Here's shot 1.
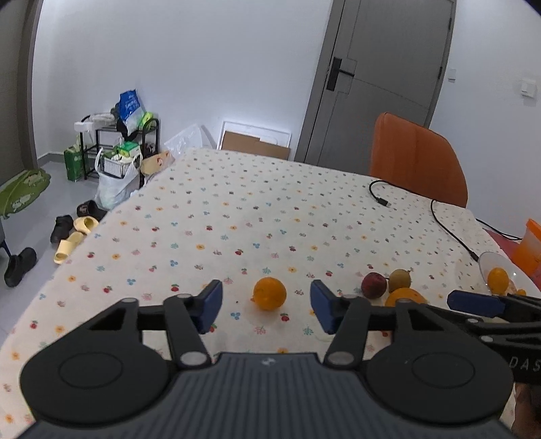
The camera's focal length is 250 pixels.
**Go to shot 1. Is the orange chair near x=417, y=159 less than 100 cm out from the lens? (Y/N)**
Y

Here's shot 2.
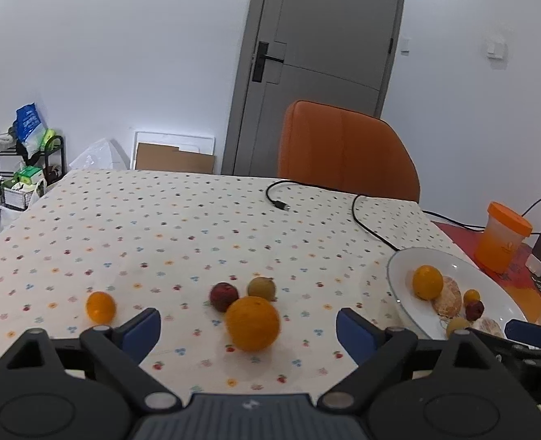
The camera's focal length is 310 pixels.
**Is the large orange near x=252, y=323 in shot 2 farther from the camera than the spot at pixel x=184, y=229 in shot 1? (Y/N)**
N

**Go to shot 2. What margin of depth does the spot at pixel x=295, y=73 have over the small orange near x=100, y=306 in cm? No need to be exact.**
about 137 cm

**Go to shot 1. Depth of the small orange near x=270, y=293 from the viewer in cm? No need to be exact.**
about 18 cm

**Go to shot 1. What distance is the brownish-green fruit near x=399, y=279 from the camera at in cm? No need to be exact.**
about 22 cm

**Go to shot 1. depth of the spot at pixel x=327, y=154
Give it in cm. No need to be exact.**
about 165 cm

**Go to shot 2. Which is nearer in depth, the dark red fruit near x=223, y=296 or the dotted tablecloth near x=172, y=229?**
the dark red fruit

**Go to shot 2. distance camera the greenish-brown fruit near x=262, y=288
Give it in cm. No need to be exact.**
about 26 cm

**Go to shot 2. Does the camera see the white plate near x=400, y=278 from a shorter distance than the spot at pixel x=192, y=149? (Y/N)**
Y

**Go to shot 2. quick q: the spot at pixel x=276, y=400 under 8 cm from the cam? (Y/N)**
Y

